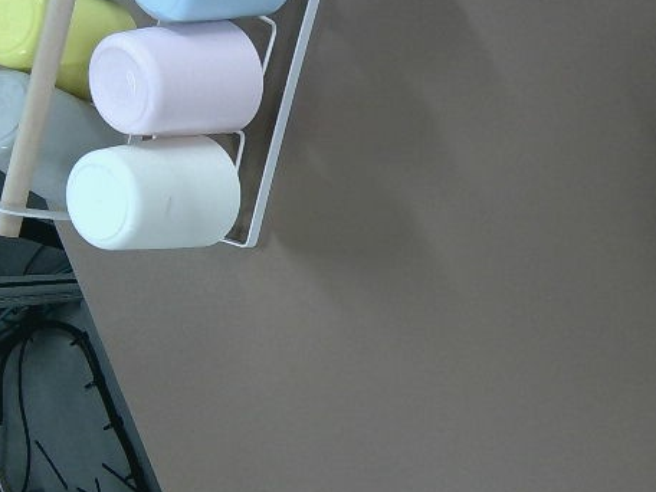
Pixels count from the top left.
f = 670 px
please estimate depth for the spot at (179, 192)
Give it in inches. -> About 15.8 in.
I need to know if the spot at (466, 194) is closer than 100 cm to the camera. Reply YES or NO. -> YES.
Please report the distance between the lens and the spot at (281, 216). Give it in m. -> About 0.528 m.
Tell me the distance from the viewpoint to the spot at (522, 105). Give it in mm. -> About 453 mm.
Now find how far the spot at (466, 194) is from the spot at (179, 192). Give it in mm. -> About 198 mm.
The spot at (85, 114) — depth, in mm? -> About 458 mm.
